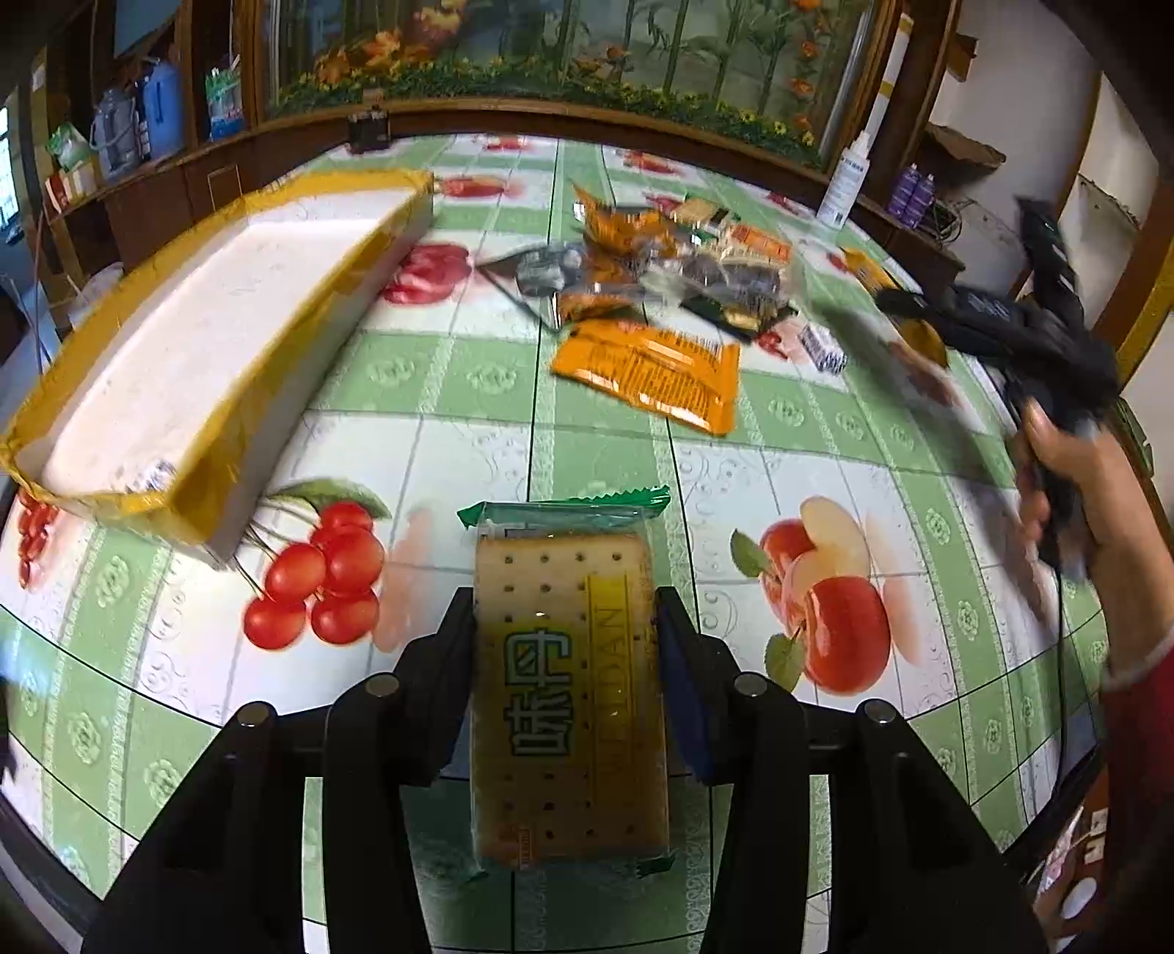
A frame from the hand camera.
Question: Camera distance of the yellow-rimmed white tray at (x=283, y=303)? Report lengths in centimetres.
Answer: 21.7

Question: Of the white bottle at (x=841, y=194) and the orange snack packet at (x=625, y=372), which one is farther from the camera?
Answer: white bottle

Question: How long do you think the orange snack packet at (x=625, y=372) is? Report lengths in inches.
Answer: 3.5

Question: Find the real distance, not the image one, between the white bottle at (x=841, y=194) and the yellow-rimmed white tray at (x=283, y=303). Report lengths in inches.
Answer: 27.5

